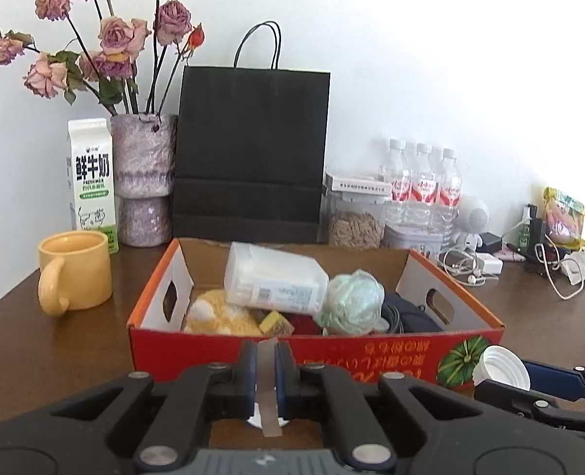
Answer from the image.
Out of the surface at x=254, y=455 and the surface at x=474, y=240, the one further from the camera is the surface at x=474, y=240.
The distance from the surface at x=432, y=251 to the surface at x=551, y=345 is 302 millimetres.
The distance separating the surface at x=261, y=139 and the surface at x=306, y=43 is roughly 241 millimetres.
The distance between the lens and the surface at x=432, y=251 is 653 millimetres.
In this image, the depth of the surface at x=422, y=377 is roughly 288 millimetres.
